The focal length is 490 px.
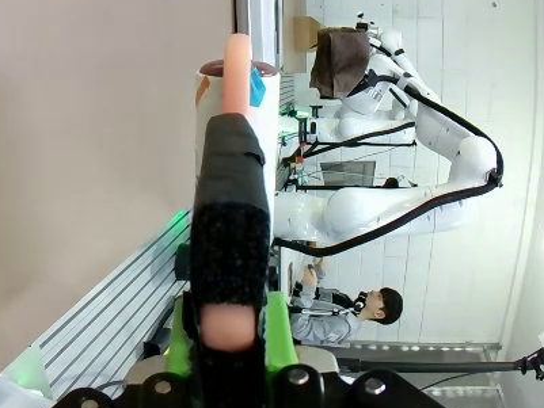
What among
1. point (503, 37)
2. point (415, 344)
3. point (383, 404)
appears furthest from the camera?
point (415, 344)

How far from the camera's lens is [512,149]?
13.496ft

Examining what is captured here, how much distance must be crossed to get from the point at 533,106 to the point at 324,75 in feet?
12.35

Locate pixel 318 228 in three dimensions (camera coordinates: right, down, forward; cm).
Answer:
(11.1, 5.8, 116.5)

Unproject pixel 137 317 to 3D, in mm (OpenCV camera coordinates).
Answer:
(-230, 198, 807)

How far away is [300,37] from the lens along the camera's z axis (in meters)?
2.67

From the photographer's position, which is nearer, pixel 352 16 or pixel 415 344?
pixel 352 16

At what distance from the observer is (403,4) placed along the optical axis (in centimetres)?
401.4

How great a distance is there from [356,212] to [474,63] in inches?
140.20

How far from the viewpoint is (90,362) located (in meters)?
0.63

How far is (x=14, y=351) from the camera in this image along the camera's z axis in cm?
27.6

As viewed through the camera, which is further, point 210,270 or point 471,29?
point 471,29

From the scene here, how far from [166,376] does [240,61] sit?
10.7 cm

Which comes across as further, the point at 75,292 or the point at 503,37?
the point at 503,37

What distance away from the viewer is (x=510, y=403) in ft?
12.44

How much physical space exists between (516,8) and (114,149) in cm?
447.4

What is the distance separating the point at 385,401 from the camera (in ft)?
0.33

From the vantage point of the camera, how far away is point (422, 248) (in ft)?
14.70

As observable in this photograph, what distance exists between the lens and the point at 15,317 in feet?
0.91

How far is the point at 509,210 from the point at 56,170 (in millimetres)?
4573

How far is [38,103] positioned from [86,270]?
143mm

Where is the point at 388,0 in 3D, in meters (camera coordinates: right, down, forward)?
(1.060, -1.797, 4.029)

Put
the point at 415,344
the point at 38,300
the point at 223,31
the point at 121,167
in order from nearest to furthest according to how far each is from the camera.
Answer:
the point at 38,300, the point at 121,167, the point at 223,31, the point at 415,344
